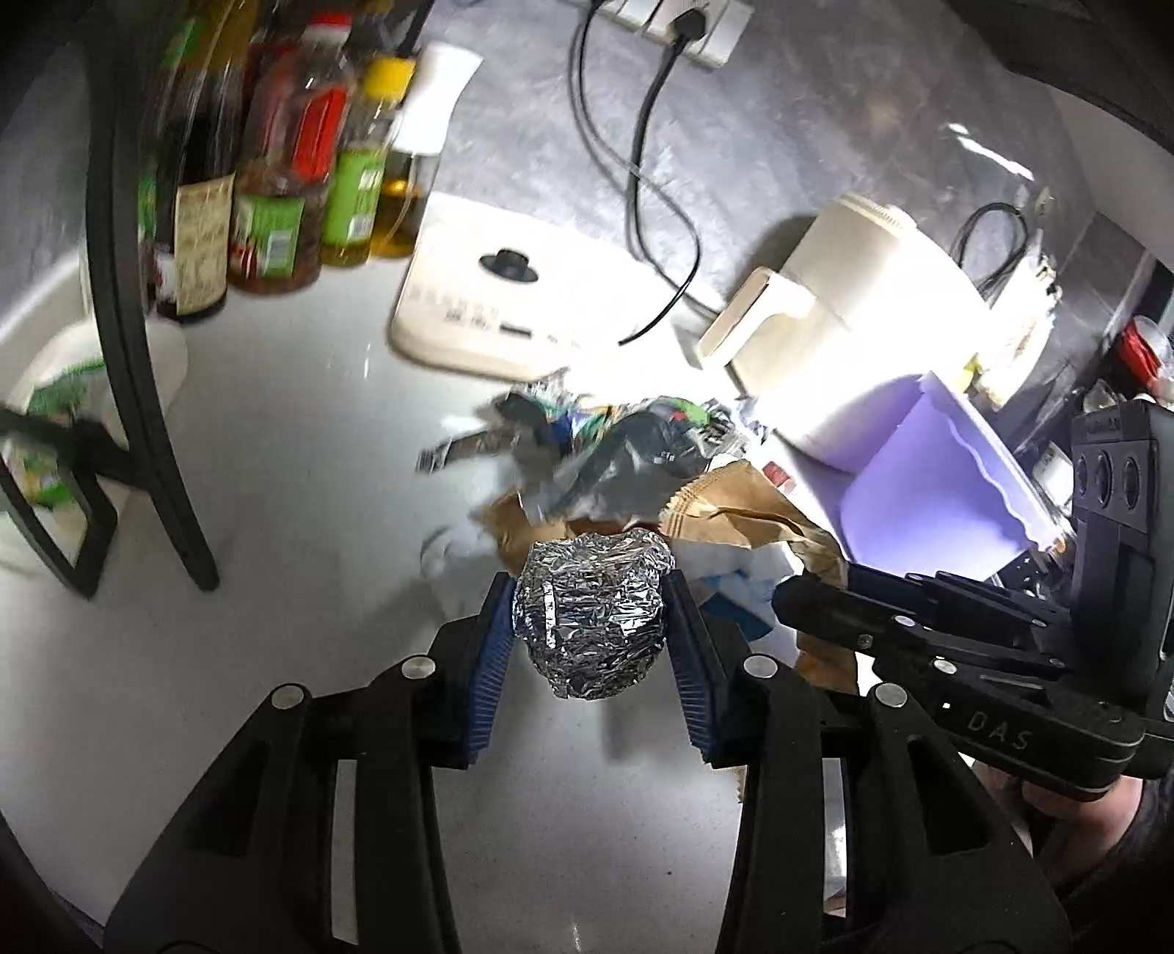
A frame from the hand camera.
Suppose a camera move to centre the purple bucket located at x=943, y=498 is too large. Which side of centre will the purple bucket located at x=943, y=498 end up on, left or right?
a) right b) left
Answer:
b
Suppose the planner mirrors the frame horizontally. Which side, right or left, holds the purple bucket located at x=943, y=498?
a) right b) left
Answer:
b
